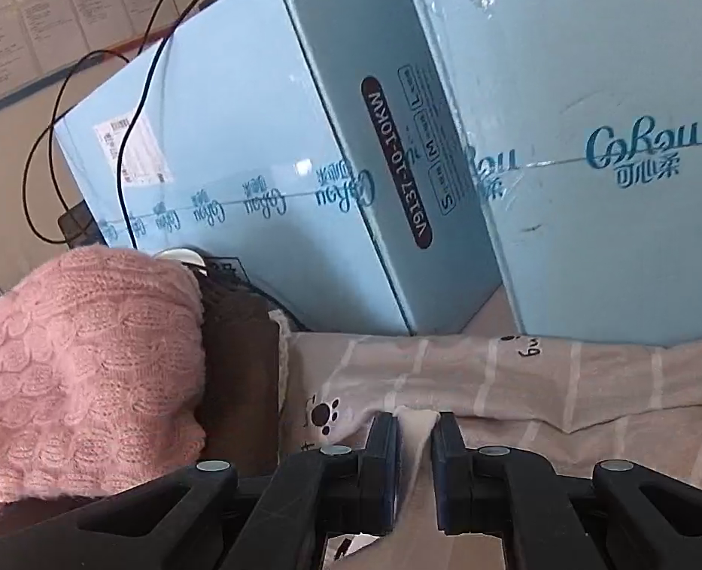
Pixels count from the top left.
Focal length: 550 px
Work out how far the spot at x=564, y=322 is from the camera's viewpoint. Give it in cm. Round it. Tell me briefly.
29 centimeters or so.
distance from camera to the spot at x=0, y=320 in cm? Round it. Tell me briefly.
About 31 centimeters from the camera.
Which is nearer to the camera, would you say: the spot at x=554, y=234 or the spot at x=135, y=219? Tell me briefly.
Looks like the spot at x=554, y=234.
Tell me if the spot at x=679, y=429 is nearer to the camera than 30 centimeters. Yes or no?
yes
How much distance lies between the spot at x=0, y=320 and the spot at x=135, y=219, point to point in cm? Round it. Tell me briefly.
About 28 centimeters, straight-line.
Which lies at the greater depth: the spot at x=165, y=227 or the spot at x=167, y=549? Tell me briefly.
The spot at x=165, y=227 is further away.
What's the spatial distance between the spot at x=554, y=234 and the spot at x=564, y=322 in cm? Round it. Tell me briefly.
Straight line: 5 centimeters.
